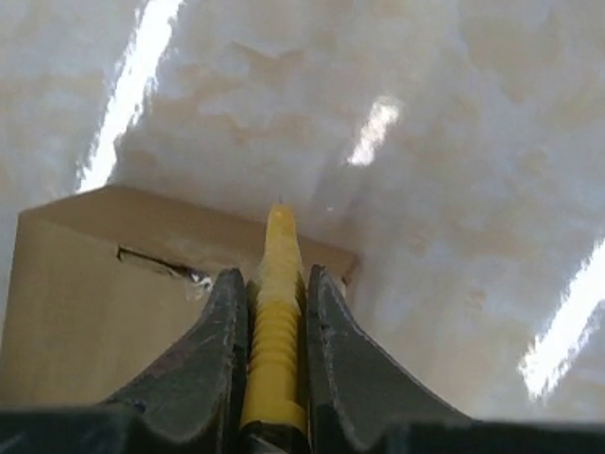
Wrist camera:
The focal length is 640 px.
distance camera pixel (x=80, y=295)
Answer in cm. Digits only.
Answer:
19.4
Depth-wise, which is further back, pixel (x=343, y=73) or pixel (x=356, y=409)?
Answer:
pixel (x=343, y=73)
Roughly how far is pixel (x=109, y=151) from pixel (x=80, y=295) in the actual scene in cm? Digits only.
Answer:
7.7
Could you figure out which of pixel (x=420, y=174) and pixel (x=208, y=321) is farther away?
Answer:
pixel (x=420, y=174)
